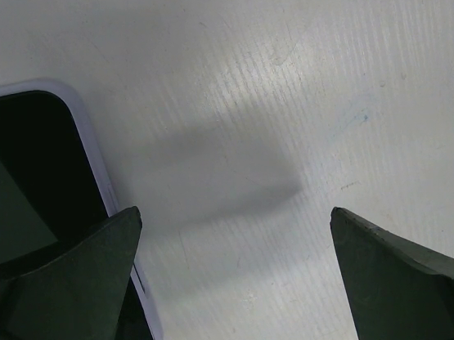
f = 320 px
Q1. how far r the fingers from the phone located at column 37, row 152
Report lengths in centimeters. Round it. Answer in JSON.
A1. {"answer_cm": 9}

